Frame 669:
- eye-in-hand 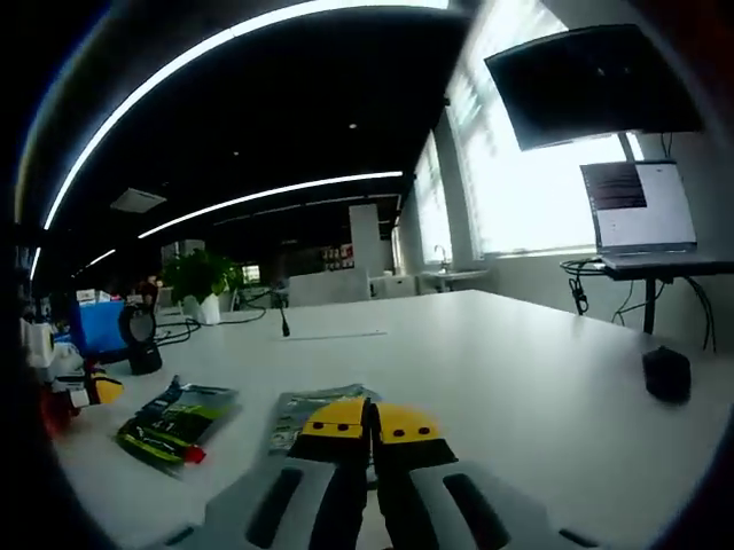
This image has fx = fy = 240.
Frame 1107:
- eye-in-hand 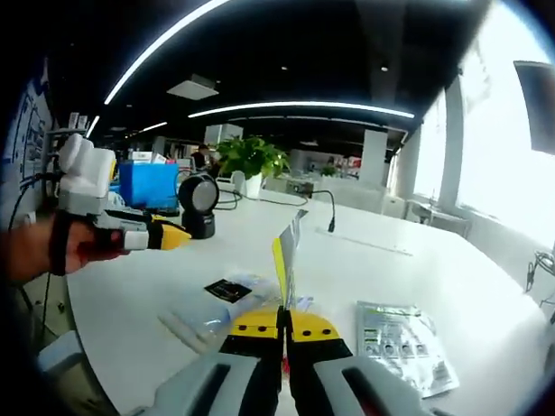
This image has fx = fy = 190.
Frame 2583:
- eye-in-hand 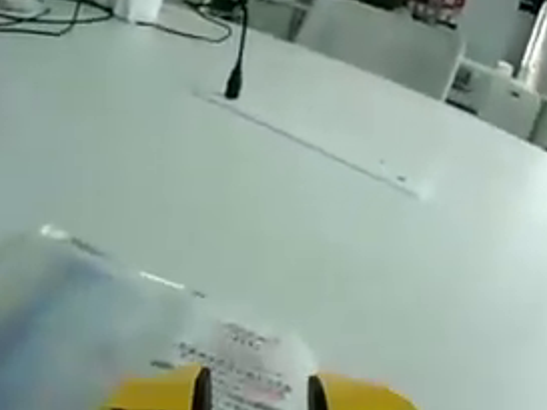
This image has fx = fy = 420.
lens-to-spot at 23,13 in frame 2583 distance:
687mm
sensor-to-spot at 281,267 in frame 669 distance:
4756mm
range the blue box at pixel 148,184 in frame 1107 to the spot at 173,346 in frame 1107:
606mm
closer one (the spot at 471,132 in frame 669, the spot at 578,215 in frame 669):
The spot at 578,215 in frame 669
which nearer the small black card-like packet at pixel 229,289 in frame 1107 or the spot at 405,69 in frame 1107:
The small black card-like packet at pixel 229,289 in frame 1107
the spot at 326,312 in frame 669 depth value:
892mm
